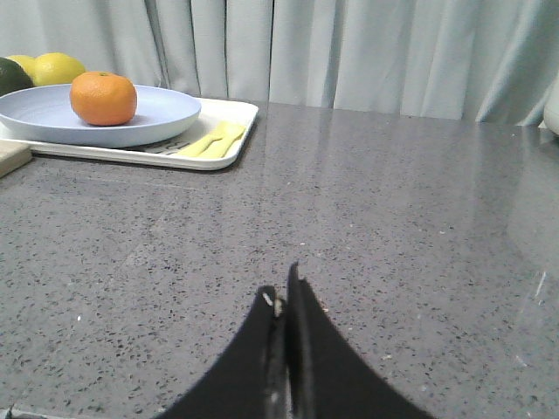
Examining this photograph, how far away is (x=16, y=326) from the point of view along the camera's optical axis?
0.223 m

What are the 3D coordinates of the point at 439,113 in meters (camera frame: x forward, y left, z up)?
(0.720, -0.272, 0.142)

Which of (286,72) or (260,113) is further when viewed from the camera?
(286,72)

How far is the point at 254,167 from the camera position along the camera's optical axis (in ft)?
1.491

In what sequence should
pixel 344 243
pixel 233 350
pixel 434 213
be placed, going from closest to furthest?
pixel 233 350 < pixel 344 243 < pixel 434 213

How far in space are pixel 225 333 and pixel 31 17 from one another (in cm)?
73.5

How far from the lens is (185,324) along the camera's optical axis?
0.763 ft

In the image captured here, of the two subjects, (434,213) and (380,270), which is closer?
(380,270)

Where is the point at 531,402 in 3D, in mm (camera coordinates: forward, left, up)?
(203, -120, -96)

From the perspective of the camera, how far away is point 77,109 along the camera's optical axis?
0.492m

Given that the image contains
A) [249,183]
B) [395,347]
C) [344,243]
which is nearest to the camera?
[395,347]

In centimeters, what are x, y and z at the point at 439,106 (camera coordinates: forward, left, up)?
(71.6, -27.0, 15.4)

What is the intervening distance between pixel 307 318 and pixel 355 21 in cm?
66.8

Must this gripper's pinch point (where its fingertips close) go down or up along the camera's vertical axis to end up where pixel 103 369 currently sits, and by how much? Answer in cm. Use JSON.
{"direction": "down", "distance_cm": 4.8}

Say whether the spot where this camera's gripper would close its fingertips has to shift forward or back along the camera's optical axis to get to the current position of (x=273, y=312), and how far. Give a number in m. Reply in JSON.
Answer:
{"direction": "back", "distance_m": 0.021}

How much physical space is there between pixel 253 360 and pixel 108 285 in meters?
0.205

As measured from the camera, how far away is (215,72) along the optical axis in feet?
2.448

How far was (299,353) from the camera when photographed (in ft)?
0.267

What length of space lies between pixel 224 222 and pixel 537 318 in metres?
0.219

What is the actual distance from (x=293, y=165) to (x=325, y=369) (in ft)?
1.312

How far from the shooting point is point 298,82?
74.8cm

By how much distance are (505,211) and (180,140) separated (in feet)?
1.151

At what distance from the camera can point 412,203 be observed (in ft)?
1.307

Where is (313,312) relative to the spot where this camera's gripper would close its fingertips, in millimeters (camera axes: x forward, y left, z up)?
(-21, -5, 7)

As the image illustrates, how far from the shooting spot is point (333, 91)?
0.752 metres

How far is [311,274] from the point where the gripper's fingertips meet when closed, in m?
0.168

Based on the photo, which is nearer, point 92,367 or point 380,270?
point 92,367
